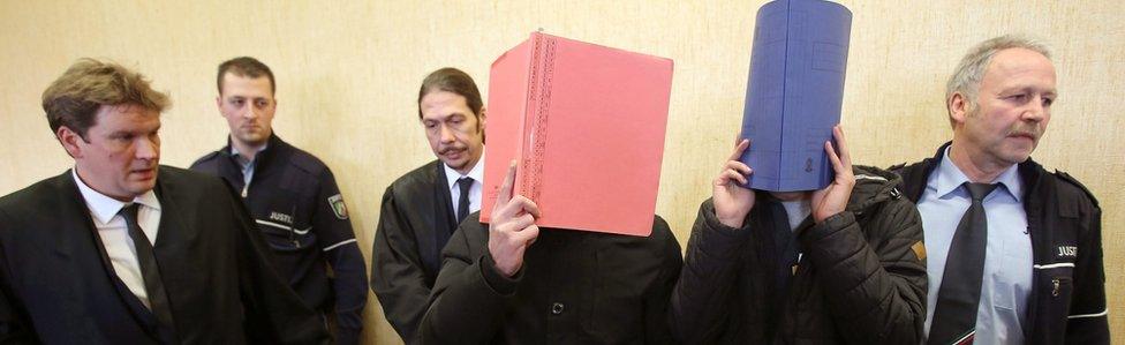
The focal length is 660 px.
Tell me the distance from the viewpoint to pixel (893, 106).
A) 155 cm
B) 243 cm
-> A) 155 cm
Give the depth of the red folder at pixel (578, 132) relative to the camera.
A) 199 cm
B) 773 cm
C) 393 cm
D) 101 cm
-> D) 101 cm
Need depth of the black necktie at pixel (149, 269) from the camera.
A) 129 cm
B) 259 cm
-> A) 129 cm
